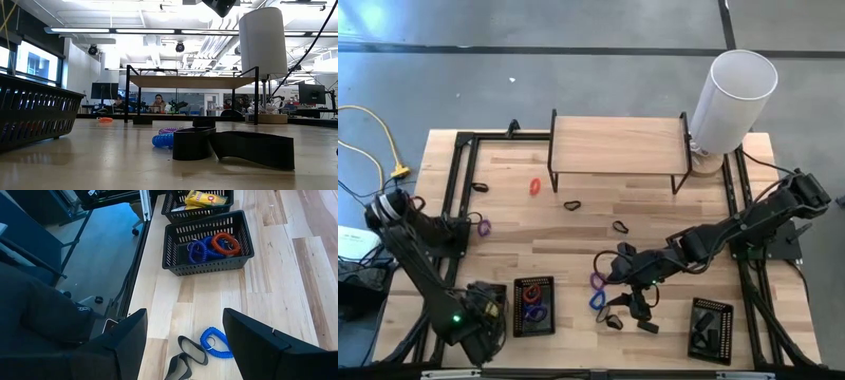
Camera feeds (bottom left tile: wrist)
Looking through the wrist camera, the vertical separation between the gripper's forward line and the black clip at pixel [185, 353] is one hundred thirty-nine millimetres down.
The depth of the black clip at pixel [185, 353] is two hundred sixty-nine millimetres.
